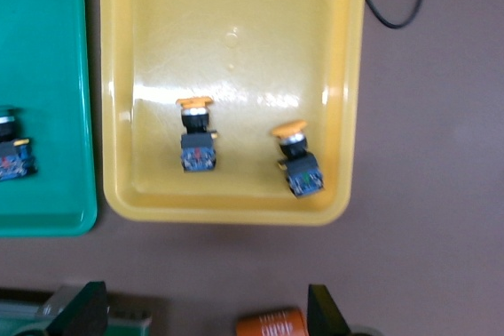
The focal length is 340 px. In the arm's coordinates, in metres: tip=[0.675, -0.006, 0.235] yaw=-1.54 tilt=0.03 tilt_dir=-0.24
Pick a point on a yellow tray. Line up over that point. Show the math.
Yellow tray: at (255, 32)
Where the gripper would land: (219, 203)
Gap right in the image ≈ 0.041 m
Gap up in the image ≈ 0.187 m
Image right, in the arm's axes = (cos(yaw), sin(yaw)) = (cos(-1.54), sin(-1.54)) = (0.031, -1.000)
Image up, in the arm's axes = (-sin(yaw), cos(yaw)) = (1.000, 0.031)
Move = gap right · image right + gap up · image up = 0.041 · (0.031, -1.000) + 0.187 · (1.000, 0.031) = (0.188, -0.035) m
New position = tip + move = (0.675, -0.006) + (0.188, -0.035) = (0.863, -0.041) m
Length of the move = √(0.188² + (-0.035)²) = 0.191 m
Lined up before moving (within 0.02 m)? 0.191 ≥ 0.02, so no
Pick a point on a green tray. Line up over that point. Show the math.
Green tray: at (16, 42)
Where the gripper would land: (219, 203)
Gap right in the image ≈ -0.222 m
Gap up in the image ≈ 0.180 m
Image right, in the arm's axes = (cos(yaw), sin(yaw)) = (cos(-1.54), sin(-1.54)) = (0.031, -1.000)
Image up, in the arm's axes = (-sin(yaw), cos(yaw)) = (1.000, 0.031)
Move = gap right · image right + gap up · image up = -0.222 · (0.031, -1.000) + 0.180 · (1.000, 0.031) = (0.173, 0.228) m
New position = tip + move = (0.675, -0.006) + (0.173, 0.228) = (0.848, 0.222) m
Length of the move = √(0.173² + 0.228²) = 0.286 m
Lined up before moving (within 0.02 m)? 0.286 ≥ 0.02, so no
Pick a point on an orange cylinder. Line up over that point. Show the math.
Orange cylinder: at (272, 335)
Where the gripper would land: (219, 203)
Gap right in the image ≈ 0.057 m
Gap up in the image ≈ -0.148 m
Image right, in the arm's axes = (cos(yaw), sin(yaw)) = (cos(-1.54), sin(-1.54)) = (0.031, -1.000)
Image up, in the arm's axes = (-sin(yaw), cos(yaw)) = (1.000, 0.031)
Move = gap right · image right + gap up · image up = 0.057 · (0.031, -1.000) + (-0.148) · (1.000, 0.031) = (-0.146, -0.062) m
New position = tip + move = (0.675, -0.006) + (-0.146, -0.062) = (0.529, -0.068) m
Length of the move = √((-0.146)² + (-0.062)²) = 0.159 m
Lined up before moving (within 0.02 m)? 0.159 ≥ 0.02, so no
